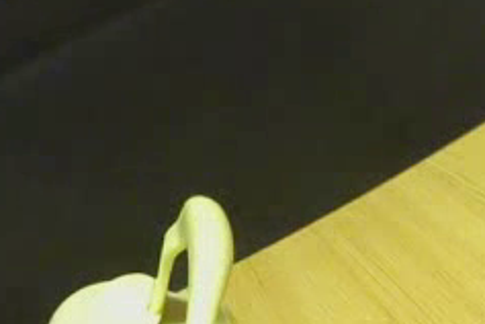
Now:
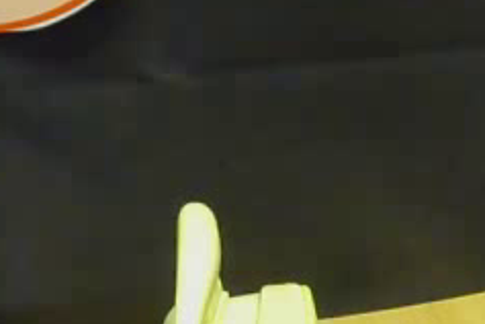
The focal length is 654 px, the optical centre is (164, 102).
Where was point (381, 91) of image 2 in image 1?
[45, 94]
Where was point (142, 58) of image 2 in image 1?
out of view
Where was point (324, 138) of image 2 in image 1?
[19, 154]
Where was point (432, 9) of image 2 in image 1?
out of view
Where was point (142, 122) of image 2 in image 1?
out of view
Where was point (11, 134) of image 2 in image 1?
out of view
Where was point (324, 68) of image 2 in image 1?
out of view
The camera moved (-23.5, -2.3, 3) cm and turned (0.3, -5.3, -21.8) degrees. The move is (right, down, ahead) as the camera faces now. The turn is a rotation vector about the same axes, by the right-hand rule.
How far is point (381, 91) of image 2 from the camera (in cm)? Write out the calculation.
In image 1: (45, 94)
Lens distortion: too large to triangulate
Estimated depth ≈ 55.4 cm
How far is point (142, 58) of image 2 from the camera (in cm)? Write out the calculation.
In image 1: out of view, so can't triangulate
Estimated depth ≈ 54.0 cm
